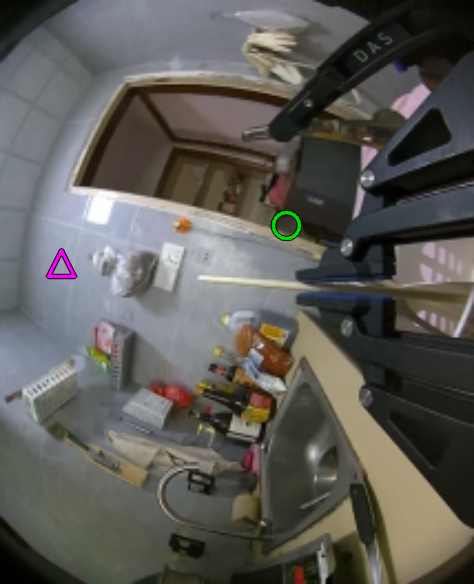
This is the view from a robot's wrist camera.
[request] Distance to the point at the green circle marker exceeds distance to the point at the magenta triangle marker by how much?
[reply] 1204 mm
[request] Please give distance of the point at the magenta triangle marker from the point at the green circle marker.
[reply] 1824 mm
